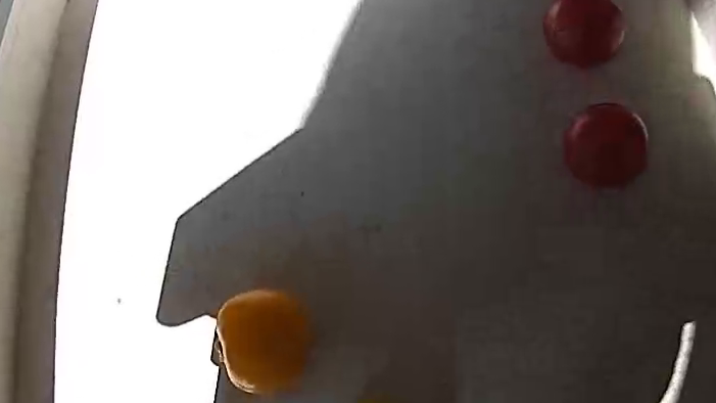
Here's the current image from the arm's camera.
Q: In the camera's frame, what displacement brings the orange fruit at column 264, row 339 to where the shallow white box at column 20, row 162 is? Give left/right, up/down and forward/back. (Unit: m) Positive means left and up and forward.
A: (0.074, 0.045, 0.025)
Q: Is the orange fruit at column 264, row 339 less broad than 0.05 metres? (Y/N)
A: Y
